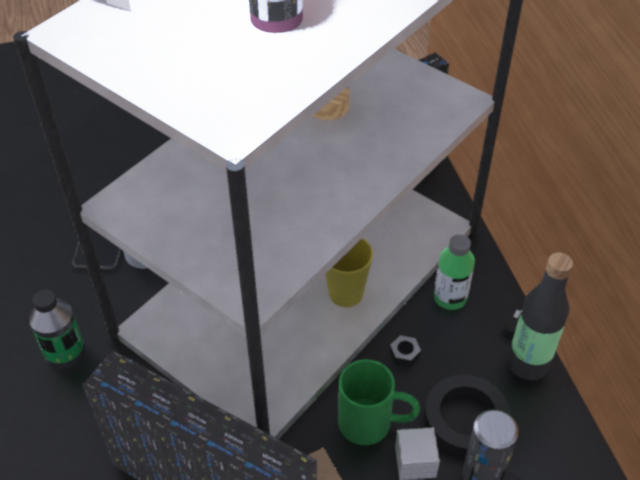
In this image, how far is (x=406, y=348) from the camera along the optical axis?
131.5 centimetres

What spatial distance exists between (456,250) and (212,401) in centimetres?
40.3

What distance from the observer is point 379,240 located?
143.0 centimetres

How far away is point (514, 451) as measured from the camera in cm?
120.7

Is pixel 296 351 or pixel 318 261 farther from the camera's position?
pixel 296 351

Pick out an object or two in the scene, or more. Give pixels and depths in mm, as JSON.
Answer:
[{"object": "bottle", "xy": [56, 330], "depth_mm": 1229}]

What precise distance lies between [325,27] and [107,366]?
0.469m

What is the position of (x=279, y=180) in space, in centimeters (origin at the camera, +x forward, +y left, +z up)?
(114.9, 5.2, 7.6)

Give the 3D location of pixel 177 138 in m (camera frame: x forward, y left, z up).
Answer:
(0.834, 0.133, 0.095)

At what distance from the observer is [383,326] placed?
1.342 metres

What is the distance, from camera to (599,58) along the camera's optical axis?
140.3cm

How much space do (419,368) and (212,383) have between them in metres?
0.298

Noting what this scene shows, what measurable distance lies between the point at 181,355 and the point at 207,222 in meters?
0.272

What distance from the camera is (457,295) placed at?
1335 mm

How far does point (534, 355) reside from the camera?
123.3cm

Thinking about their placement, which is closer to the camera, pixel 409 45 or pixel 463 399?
pixel 463 399

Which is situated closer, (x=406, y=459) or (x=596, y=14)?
(x=406, y=459)

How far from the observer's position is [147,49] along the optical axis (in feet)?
2.959
